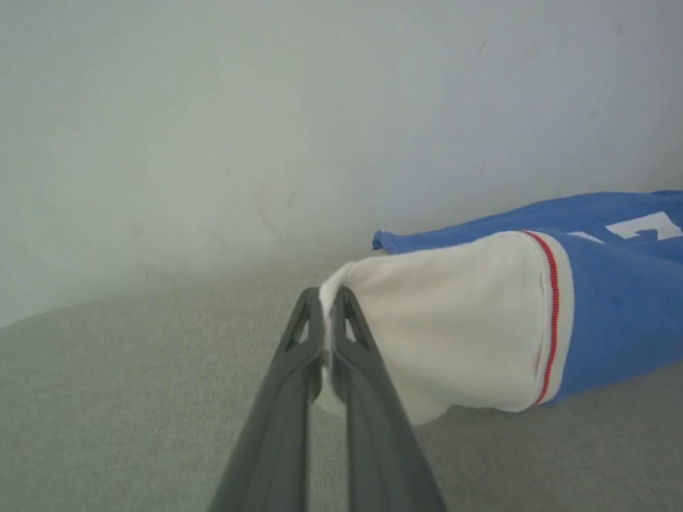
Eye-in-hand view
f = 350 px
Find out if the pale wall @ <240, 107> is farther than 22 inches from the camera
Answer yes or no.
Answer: no
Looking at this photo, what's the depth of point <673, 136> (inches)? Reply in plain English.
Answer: I'd estimate 16.5 inches.
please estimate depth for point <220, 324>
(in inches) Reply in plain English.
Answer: Around 10.4 inches.
